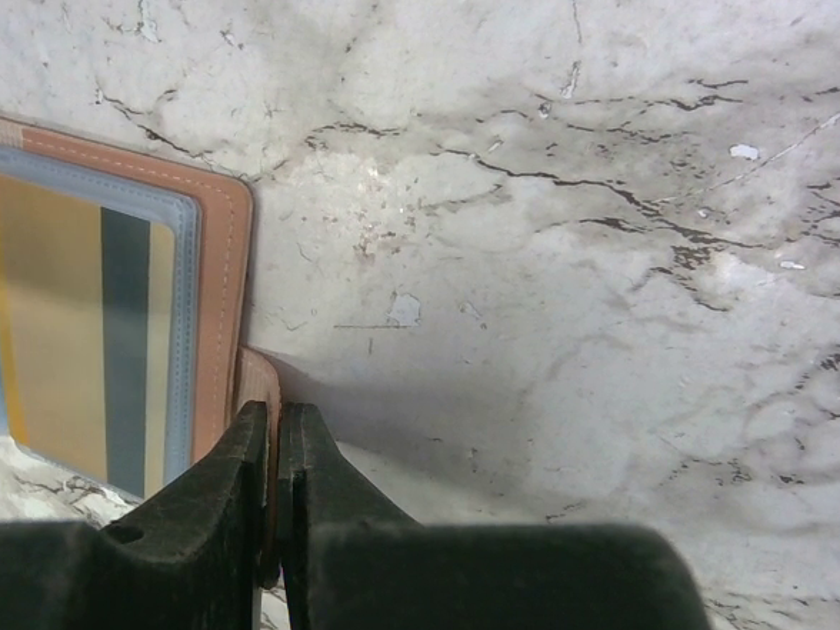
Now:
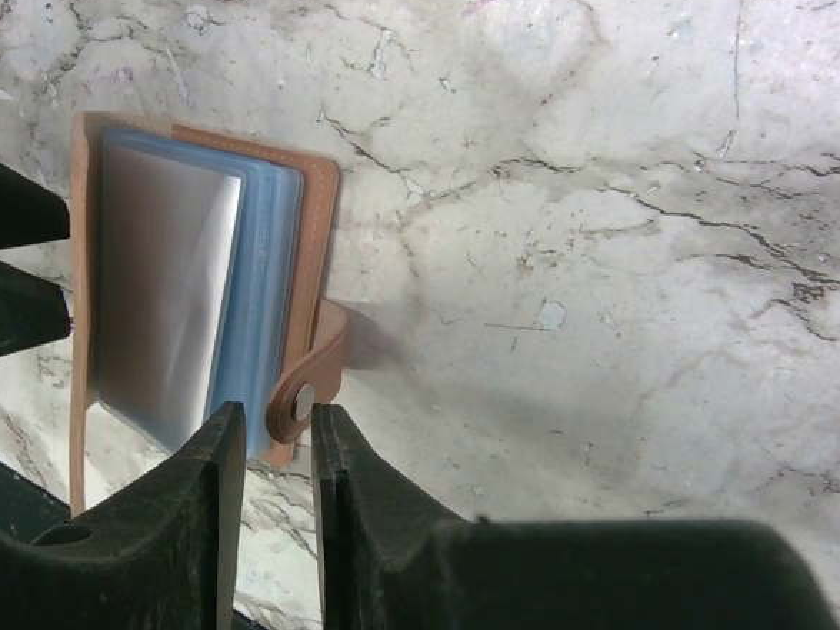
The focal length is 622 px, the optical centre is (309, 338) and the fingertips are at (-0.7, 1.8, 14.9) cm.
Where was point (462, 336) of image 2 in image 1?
[312, 342]
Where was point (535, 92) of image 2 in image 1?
[335, 36]
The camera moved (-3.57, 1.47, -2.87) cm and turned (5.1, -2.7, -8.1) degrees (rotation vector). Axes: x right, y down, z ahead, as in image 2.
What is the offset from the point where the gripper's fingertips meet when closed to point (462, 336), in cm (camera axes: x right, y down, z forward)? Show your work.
In image 1: (312, 342)
Lens distortion: small
Corrected for the turn = (312, 342) rotated by (-5.1, 2.7, 8.1) degrees = (337, 400)
Parallax in x = 337 - 462 = -125 px
Pixels from centre = 337 - 309 = 28 px
Depth = (focal length * move right - pixels from centre * move ahead) / parallax = (622 * (-3.57) - 28 * (-2.87)) / (-125) = (-2220.54 - (-80.36)) / (-125) = -2140.18 / (-125) = 17.1 cm
Right of the camera = (x - centre x) * depth / focal length = (462 - 309) * 17.1 / 622 = 4.2 cm
Down from the camera = (y - centre y) * depth / focal length = (336 - 338) * 17.1 / 622 = -0.1 cm
Offset = (right, down, depth) - fingertips = (4.2, -0.1, 17.1) - (-0.7, 1.8, 14.9) = (4.9, -1.9, 2.2) cm
Is that point where the fingertips would close? no
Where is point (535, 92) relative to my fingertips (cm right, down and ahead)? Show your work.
In image 1: (335, 36)
Lens distortion: small
Corrected for the turn = (335, 36) rotated by (-5.1, 2.7, 8.1) degrees = (400, 109)
Parallax in x = 400 - 535 = -135 px
Pixels from centre = 400 - 309 = 91 px
Depth = (focal length * move right - pixels from centre * move ahead) / parallax = (622 * (-3.57) - 91 * (-2.87)) / (-135) = (-2220.54 - (-261.17)) / (-135) = -1959.37 / (-135) = 14.5 cm
Right of the camera = (x - centre x) * depth / focal length = (535 - 309) * 14.5 / 622 = 5.3 cm
Down from the camera = (y - centre y) * depth / focal length = (92 - 338) * 14.5 / 622 = -5.7 cm
Offset = (right, down, depth) - fingertips = (5.3, -5.7, 14.5) - (-0.7, 1.8, 14.9) = (6.0, -7.5, -0.4) cm
Is that point where the fingertips would close? no
